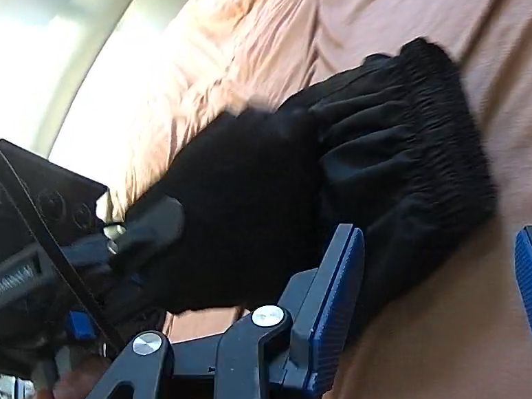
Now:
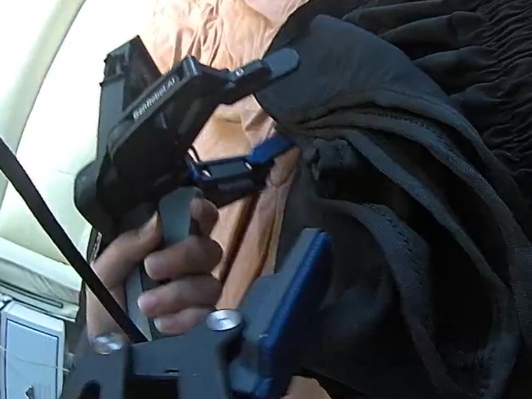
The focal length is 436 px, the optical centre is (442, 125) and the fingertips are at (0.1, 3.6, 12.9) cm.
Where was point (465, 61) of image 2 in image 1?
[395, 136]
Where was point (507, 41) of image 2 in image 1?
[421, 119]
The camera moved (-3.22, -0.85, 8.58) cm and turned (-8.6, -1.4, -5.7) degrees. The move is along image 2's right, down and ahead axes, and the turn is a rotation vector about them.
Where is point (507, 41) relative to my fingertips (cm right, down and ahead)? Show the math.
Match in image 1: (421, 119)
Lens distortion: small
Without the rotation = (421, 119) rotated by (8.6, 1.4, 5.7) degrees = (435, 51)
Shift in x = 435 - 507 = -72 px
Pixels from centre = 435 - 442 = -7 px
Depth = (focal length * move right - pixels from centre * move ahead) / shift = (436 * (-3.22) - (-7) * 8.58) / (-72) = (-1403.92 - (-60.06)) / (-72) = -1343.86 / (-72) = 18.7 cm
Right of the camera = (x - centre x) * depth / focal length = (507 - 442) * 18.7 / 436 = 2.8 cm
Down from the camera = (y - centre y) * depth / focal length = (41 - 125) * 18.7 / 436 = -3.6 cm
From the fingertips = (right, down, depth) - fingertips = (2.8, -3.6, 18.7) - (0.1, 3.6, 12.9) = (2.7, -7.2, 5.8) cm
Would closing now pinch that exact spot? no
